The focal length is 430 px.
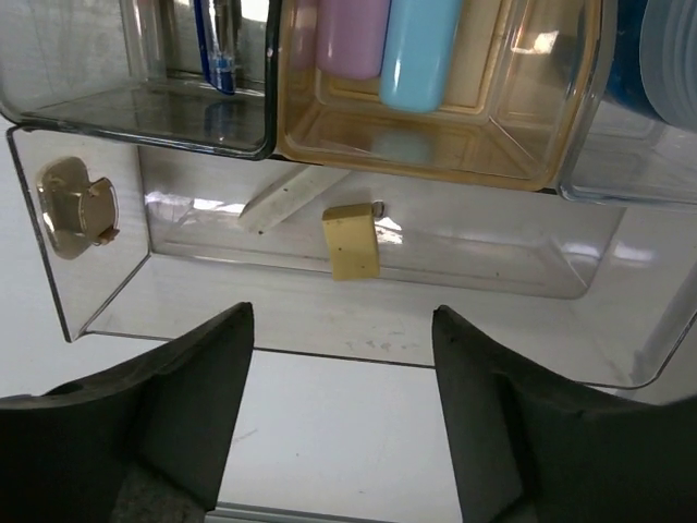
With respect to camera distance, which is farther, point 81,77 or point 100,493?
point 81,77

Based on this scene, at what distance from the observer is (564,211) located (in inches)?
7.67

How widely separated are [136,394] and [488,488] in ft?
0.217

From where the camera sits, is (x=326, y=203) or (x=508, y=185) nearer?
(x=508, y=185)

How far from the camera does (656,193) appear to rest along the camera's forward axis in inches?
4.84

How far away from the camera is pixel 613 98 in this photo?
13.5cm

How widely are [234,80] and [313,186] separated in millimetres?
50

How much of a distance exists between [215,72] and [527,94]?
12.1 centimetres

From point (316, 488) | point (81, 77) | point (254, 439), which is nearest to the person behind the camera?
point (81, 77)

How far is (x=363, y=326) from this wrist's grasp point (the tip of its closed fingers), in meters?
0.034

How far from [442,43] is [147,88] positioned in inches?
4.42

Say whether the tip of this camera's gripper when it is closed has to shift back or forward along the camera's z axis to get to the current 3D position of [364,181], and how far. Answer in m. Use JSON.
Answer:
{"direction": "forward", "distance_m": 0.041}

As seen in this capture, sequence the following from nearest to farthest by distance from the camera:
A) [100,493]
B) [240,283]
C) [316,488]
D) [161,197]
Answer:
[100,493]
[161,197]
[240,283]
[316,488]

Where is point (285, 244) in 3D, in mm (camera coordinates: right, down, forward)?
(-35, -7, 206)

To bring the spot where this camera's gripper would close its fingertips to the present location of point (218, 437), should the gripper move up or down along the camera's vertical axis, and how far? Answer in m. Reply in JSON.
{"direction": "down", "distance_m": 0.027}

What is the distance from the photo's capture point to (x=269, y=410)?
264 millimetres

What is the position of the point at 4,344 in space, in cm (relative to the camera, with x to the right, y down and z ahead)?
(-20.3, 5.0, 24.3)

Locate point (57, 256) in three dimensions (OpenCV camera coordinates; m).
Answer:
(-0.101, -0.001, 0.142)

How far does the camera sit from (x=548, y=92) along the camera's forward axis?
0.166m

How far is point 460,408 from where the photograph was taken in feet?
0.331

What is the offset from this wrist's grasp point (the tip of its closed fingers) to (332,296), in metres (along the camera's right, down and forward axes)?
(-0.007, 0.000, 0.063)

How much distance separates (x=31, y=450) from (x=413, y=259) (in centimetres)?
17.3

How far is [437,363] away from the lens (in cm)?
13.0

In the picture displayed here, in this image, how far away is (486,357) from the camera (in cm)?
9.4

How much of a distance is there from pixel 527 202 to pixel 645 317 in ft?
0.324

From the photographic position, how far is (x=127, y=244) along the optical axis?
18.9 centimetres

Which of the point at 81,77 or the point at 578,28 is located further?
the point at 81,77
